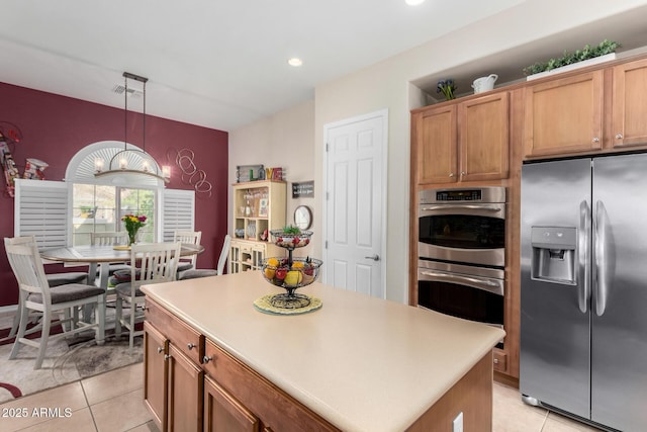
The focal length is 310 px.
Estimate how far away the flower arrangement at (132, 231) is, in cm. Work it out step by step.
Edge pixels: (130, 213), (130, 245)
Actual size: about 37.6 cm
Size in pixels = 245 - 213 = 32 px
Depth = focal length * actual size / size in pixels = 310 * 37.6 / 32 = 364.2 cm
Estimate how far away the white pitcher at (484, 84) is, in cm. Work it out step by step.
Edge pixels: (471, 85), (498, 77)
Actual size: about 22.6 cm
Size in pixels = sqrt((498 - 471)^2 + (85 - 77)^2) = 28 px
Depth = focal length * actual size / size in pixels = 310 * 22.6 / 28 = 250.2 cm
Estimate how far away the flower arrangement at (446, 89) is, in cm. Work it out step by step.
Edge pixels: (447, 79), (447, 100)
Actual size: about 19.4 cm
Size in pixels = 100 - 79 = 21 px
Depth = focal length * actual size / size in pixels = 310 * 19.4 / 21 = 286.4 cm
